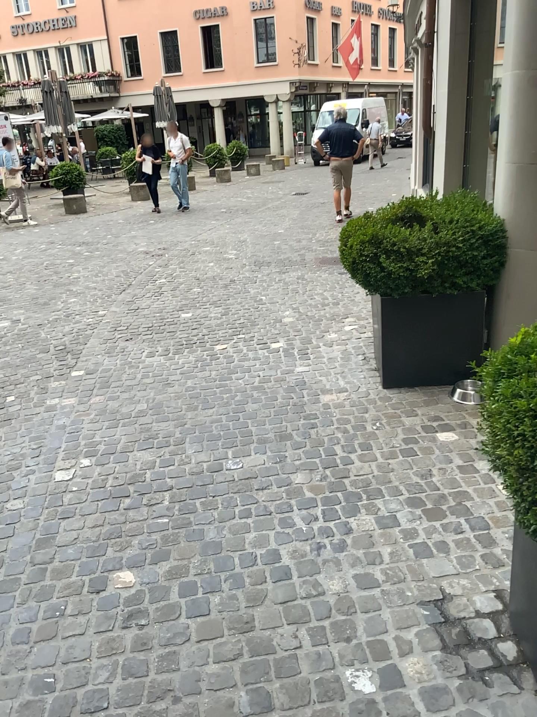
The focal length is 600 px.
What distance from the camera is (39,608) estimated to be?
2.20 meters

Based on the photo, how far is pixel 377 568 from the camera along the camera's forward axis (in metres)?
2.23

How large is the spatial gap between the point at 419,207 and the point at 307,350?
4.49 ft

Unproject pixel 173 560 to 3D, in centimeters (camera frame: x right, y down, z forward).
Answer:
(-37, 83, 238)

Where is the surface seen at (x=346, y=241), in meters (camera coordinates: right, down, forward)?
(0.48, -0.66, 3.57)

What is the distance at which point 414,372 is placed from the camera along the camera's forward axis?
3.68 metres

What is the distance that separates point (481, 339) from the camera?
3.58m

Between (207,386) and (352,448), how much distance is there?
1283mm

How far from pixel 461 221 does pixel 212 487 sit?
1.98 m

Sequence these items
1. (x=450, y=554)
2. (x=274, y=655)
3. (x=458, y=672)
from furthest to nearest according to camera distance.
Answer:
(x=450, y=554) → (x=274, y=655) → (x=458, y=672)

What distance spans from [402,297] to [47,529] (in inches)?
89.6

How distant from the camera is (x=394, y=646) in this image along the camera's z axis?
1882 millimetres

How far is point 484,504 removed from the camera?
99.2 inches

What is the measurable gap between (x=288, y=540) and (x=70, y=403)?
6.99 ft

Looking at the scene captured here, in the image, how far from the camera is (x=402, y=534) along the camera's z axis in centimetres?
240

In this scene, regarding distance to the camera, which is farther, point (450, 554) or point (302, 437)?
point (302, 437)

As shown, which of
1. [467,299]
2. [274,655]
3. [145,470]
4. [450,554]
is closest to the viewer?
[274,655]

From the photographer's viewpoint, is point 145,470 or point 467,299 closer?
point 145,470

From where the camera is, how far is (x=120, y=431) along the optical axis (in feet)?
11.5

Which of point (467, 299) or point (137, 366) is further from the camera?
point (137, 366)

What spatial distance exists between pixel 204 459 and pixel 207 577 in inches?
35.3

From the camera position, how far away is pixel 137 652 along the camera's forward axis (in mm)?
1956

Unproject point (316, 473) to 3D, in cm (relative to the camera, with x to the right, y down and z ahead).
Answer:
(24, 59, 289)
